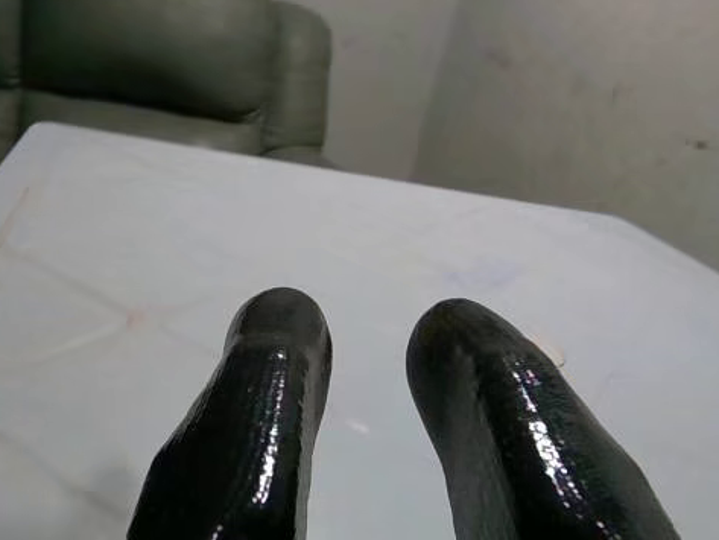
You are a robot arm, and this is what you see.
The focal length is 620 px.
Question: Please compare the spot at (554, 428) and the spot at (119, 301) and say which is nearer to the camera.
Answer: The spot at (554, 428)

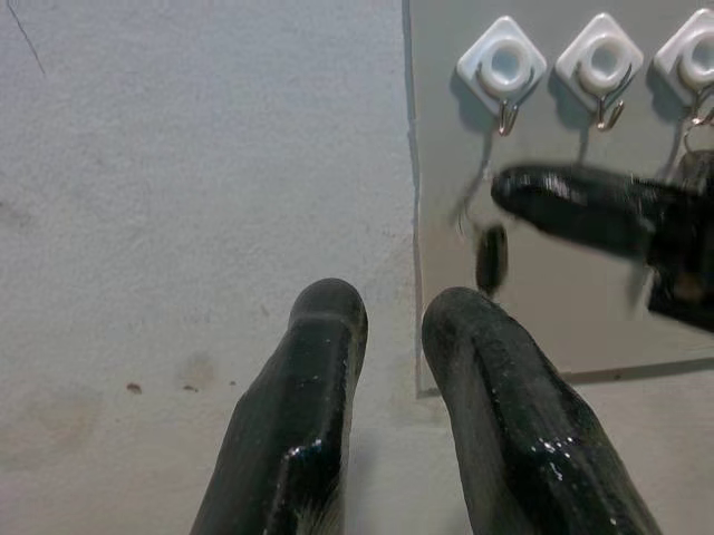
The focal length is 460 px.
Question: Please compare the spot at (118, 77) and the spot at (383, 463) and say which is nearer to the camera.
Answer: The spot at (118, 77)

